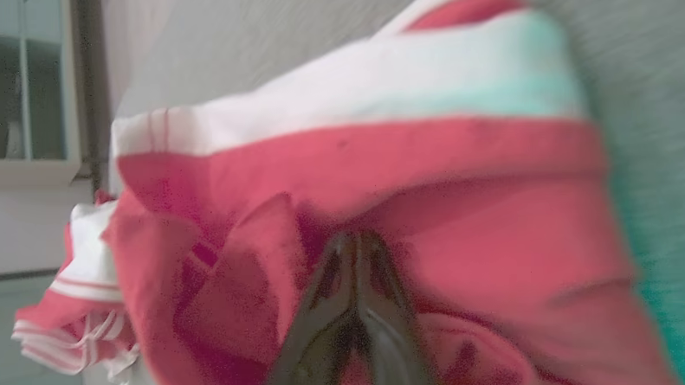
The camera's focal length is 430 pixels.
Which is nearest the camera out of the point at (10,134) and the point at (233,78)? the point at (233,78)
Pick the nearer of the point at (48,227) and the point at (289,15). the point at (289,15)
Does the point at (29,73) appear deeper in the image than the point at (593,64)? yes
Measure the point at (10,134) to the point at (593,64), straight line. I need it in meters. 2.191 metres
